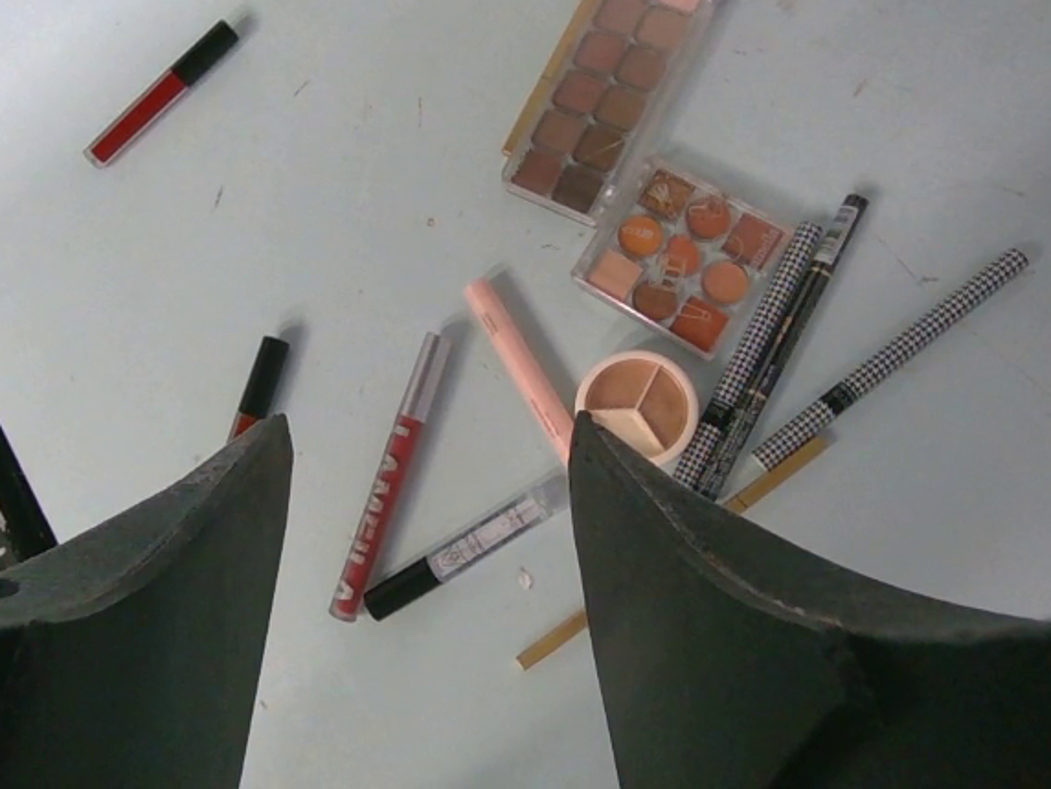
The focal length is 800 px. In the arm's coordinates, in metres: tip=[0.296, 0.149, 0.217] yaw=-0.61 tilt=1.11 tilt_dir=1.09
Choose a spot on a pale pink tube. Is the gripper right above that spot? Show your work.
Pale pink tube: at (550, 411)
Going straight down, the gripper lands at: (543, 478)
Offset right in the picture ≈ 0.005 m
Offset up in the picture ≈ 0.028 m
Picture right, in the arm's axes = (cos(yaw), sin(yaw)) = (cos(-0.61), sin(-0.61)) = (0.820, -0.573)
Picture up, in the arm's axes = (-sin(yaw), cos(yaw)) = (0.573, 0.820)
Move = offset right × picture right + offset up × picture up = 0.005 × (0.820, -0.573) + 0.028 × (0.573, 0.820) = (0.020, 0.020) m
New position = tip + move = (0.296, 0.149) + (0.020, 0.020) = (0.316, 0.169) m
Length of the move = √(0.020² + 0.020²) = 0.028 m
Lined up (within 0.02 m)? 0.028 ≥ 0.02, so no
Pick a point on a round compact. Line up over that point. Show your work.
Round compact: at (636, 398)
Going straight down, the gripper lands at: (543, 478)
Offset right in the picture ≈ 0.041 m
Offset up in the picture ≈ 0.032 m
Picture right, in the arm's axes = (cos(yaw), sin(yaw)) = (cos(-0.61), sin(-0.61)) = (0.820, -0.573)
Picture up, in the arm's axes = (-sin(yaw), cos(yaw)) = (0.573, 0.820)
Move = offset right × picture right + offset up × picture up = 0.041 × (0.820, -0.573) + 0.032 × (0.573, 0.820) = (0.052, 0.003) m
New position = tip + move = (0.296, 0.149) + (0.052, 0.003) = (0.348, 0.152) m
Length of the move = √(0.052² + 0.003²) = 0.052 m
Lined up already (within 0.02 m)? 0.052 ≥ 0.02, so no
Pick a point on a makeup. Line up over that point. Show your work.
Makeup: at (219, 39)
Going straight down, the gripper lands at: (543, 478)
Offset right in the picture ≈ -0.162 m
Offset up in the picture ≈ 0.228 m
Picture right, in the arm's axes = (cos(yaw), sin(yaw)) = (cos(-0.61), sin(-0.61)) = (0.820, -0.573)
Picture up, in the arm's axes = (-sin(yaw), cos(yaw)) = (0.573, 0.820)
Move = offset right × picture right + offset up × picture up = -0.162 × (0.820, -0.573) + 0.228 × (0.573, 0.820) = (-0.002, 0.280) m
New position = tip + move = (0.296, 0.149) + (-0.002, 0.280) = (0.294, 0.429) m
Length of the move = √((-0.002)² + 0.280²) = 0.280 m
Lined up already (within 0.02 m)? 0.280 ≥ 0.02, so no
